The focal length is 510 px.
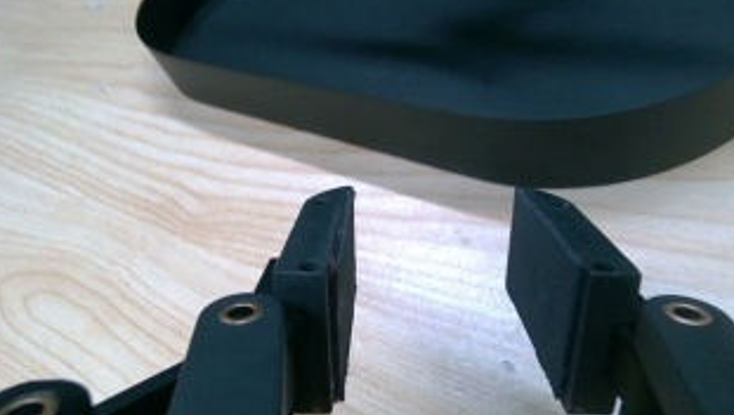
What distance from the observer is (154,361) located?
0.166 metres

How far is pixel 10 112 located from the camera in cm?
31.3

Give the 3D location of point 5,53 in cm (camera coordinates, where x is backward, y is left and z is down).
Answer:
(-37.5, 25.6, -11.0)

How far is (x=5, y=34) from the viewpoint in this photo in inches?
15.67

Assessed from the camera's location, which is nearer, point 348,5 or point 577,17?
point 577,17

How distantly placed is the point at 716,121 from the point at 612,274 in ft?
0.322

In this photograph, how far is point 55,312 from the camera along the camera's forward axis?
0.636 ft

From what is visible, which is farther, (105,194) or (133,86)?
(133,86)

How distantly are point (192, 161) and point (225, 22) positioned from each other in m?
0.110

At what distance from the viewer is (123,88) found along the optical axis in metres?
0.286

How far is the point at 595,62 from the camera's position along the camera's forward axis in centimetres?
18.2

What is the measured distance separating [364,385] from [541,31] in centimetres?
15.1

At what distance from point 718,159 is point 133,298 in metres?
0.197

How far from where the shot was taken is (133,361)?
0.168 meters

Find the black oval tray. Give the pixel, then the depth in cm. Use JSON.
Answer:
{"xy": [506, 154], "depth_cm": 15.1}

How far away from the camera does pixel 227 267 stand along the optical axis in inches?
7.11

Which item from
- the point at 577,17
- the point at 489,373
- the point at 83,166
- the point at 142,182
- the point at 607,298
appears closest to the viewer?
the point at 607,298

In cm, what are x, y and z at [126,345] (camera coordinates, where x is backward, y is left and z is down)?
(-17.4, 8.0, 4.6)
